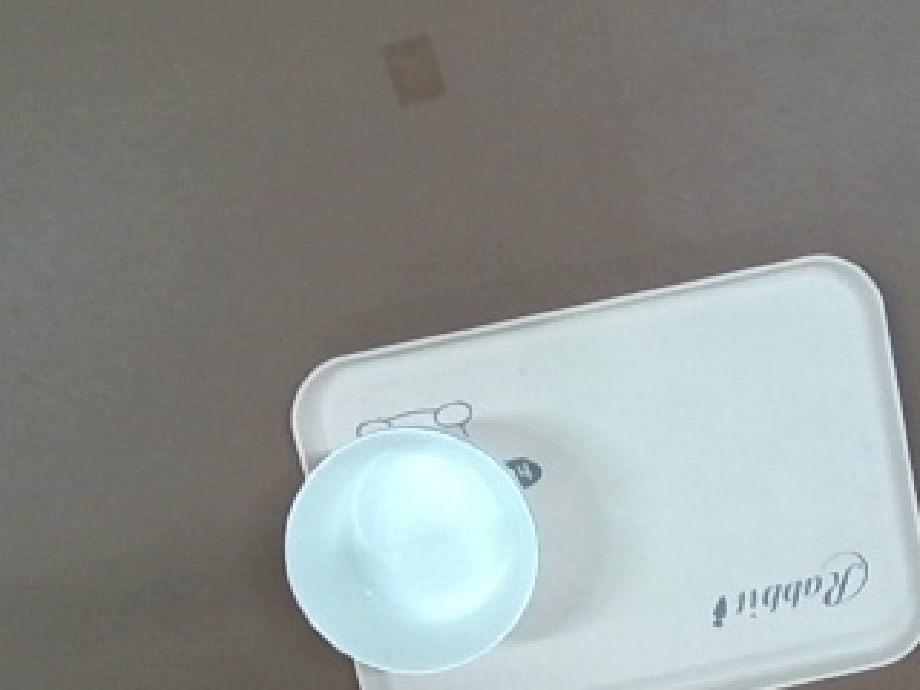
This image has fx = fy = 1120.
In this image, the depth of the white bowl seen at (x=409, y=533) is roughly 56.7 cm.
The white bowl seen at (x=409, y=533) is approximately 11.9 cm in width.
